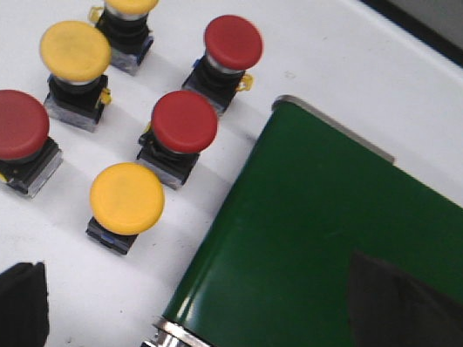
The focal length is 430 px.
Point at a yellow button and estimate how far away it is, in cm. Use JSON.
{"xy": [127, 198], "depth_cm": 21.6}
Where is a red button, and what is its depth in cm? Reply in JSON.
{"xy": [7, 121], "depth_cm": 21.5}
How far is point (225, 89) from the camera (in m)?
0.294
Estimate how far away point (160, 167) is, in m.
0.276
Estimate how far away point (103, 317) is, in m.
0.268
